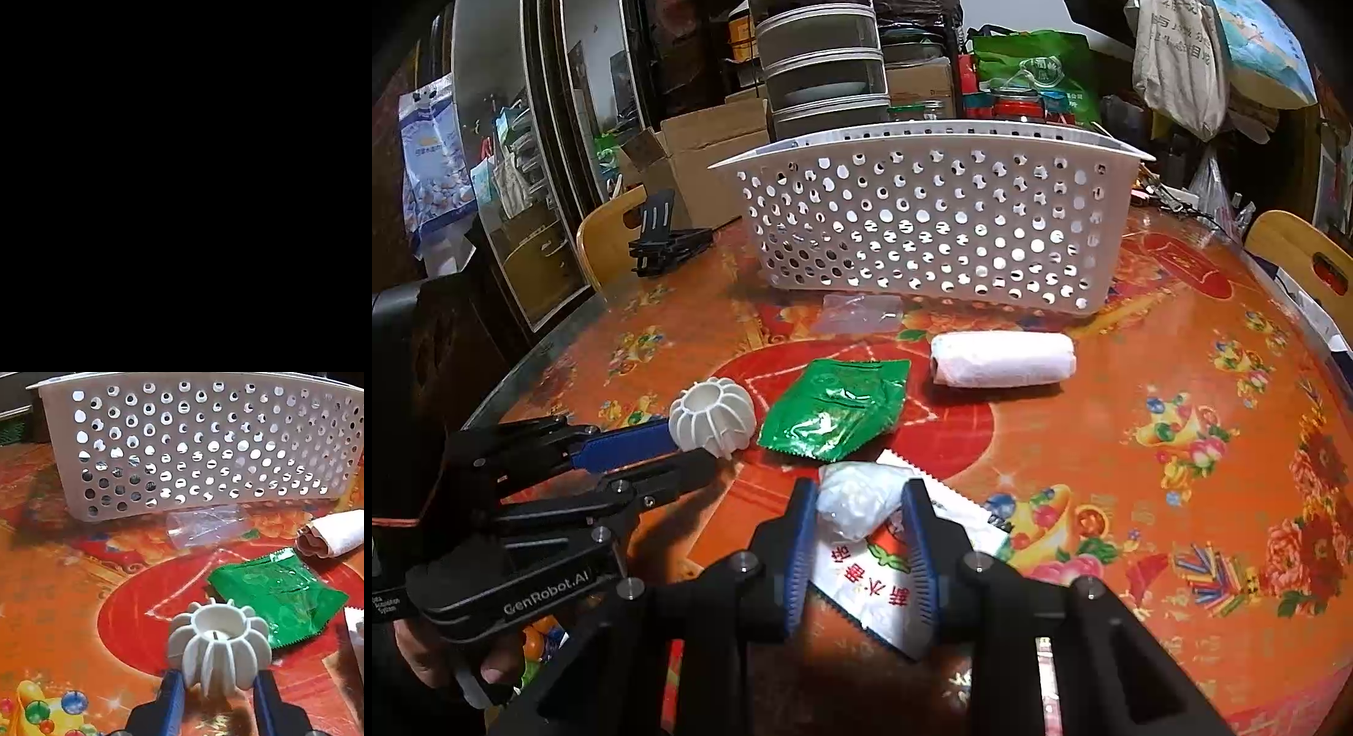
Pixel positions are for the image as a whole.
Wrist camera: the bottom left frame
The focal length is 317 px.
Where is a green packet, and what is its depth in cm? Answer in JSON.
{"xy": [278, 599], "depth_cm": 17.4}
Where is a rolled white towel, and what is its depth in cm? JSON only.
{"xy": [339, 534], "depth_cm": 21.0}
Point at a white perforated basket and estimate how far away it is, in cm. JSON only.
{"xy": [205, 443], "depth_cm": 20.9}
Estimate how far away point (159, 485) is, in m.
0.227
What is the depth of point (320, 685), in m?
0.153
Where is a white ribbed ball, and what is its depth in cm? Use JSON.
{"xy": [220, 653], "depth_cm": 11.6}
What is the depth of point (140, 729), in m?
0.088
